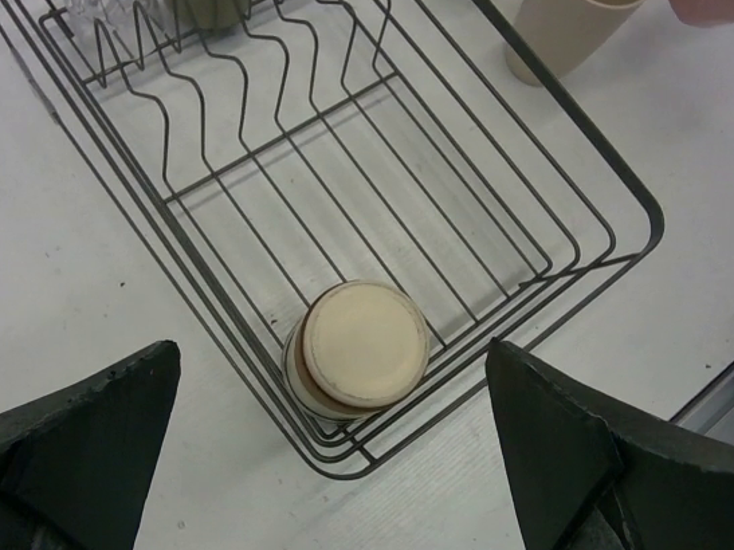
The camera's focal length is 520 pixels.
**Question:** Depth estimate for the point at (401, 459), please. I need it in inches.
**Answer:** Roughly 13.9 inches.

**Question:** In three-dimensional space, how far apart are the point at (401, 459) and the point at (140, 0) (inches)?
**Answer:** They're about 14.1 inches apart.

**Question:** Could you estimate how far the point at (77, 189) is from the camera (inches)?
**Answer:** Close to 14.4 inches.

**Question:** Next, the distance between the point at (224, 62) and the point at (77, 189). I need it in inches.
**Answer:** Looks like 5.9 inches.

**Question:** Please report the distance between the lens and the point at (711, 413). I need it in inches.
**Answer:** That's 15.8 inches.

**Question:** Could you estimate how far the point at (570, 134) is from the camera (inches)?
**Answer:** Close to 17.8 inches.

